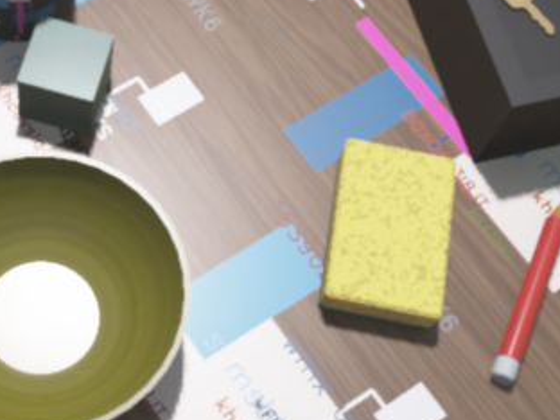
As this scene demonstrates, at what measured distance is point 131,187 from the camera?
0.711 meters

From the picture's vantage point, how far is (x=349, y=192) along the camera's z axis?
762 mm

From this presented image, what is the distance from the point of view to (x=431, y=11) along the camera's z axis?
0.820 metres

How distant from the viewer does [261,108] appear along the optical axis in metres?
0.805

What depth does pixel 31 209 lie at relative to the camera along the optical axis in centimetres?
73.2

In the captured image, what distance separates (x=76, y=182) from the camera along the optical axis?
72.4cm

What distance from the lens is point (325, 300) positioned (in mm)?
744
